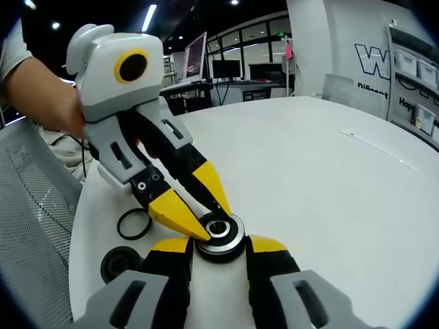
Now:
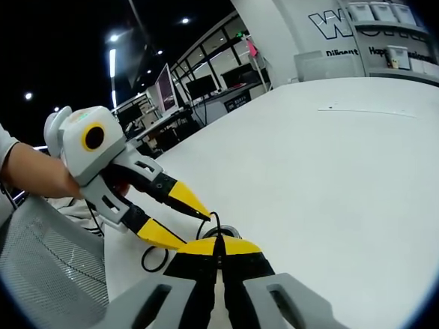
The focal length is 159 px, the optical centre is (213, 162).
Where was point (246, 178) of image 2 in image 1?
[257, 168]
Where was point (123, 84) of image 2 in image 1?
hidden
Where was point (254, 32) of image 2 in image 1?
[296, 37]
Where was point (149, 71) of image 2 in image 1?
[181, 37]
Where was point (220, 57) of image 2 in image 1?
[254, 48]
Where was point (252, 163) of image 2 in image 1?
[266, 156]
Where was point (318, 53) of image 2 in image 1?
[350, 81]
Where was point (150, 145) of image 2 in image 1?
hidden
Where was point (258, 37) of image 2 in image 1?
[299, 43]
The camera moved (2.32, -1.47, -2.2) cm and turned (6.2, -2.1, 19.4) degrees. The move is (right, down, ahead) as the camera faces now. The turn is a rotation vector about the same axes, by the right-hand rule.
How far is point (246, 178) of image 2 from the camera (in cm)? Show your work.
In image 1: (257, 168)
Lens distortion: small
With the camera's turn undone = (257, 168) rotated by (-6.2, 2.1, -19.4) degrees = (266, 169)
Disparity in x = 266 - 246 = 20 px
Pixels from centre = 266 - 213 = 53 px
Depth = (focal length * move right - pixels from centre * move ahead) / disparity = (159 * 2.32 - 53 * (-2.2)) / 20 = (368.88 - (-116.6)) / 20 = 485.48 / 20 = 24.3 cm
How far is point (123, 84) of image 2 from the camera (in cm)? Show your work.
In image 1: hidden, so can't triangulate
Depth ~ 363.9 cm
